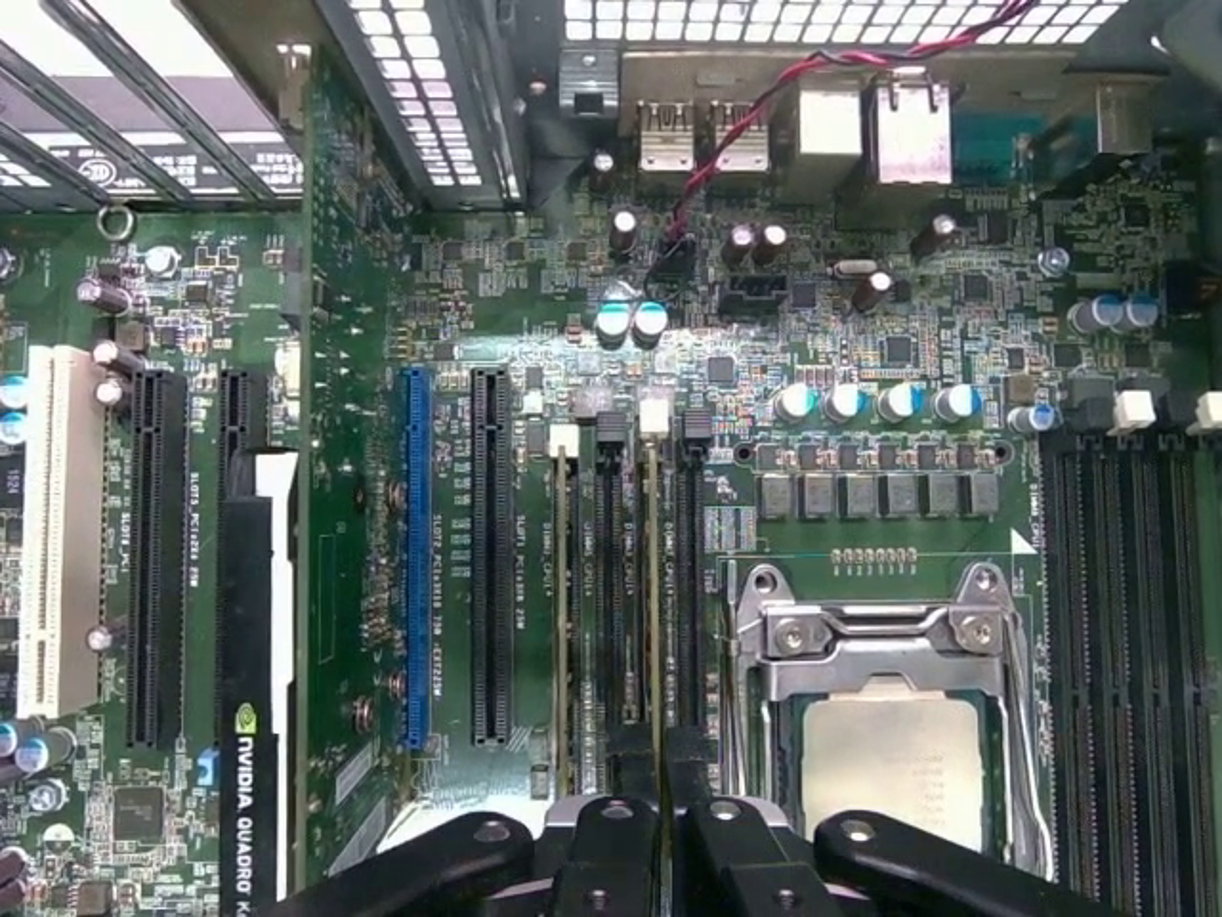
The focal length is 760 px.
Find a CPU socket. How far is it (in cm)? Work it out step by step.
Position in the image: (888, 736)
Edges: (724, 720), (1033, 720)
Apparent size = 1033 - 724 = 309 px
Actual size ≈ 7.7 cm
Distance = focal length · actual size / apparent size = 760 · 7.7 / 309 = 18.9 cm
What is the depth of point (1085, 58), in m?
0.164
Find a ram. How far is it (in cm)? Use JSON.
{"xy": [653, 593], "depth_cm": 17.3}
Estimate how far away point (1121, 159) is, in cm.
17.7
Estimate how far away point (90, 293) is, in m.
0.180
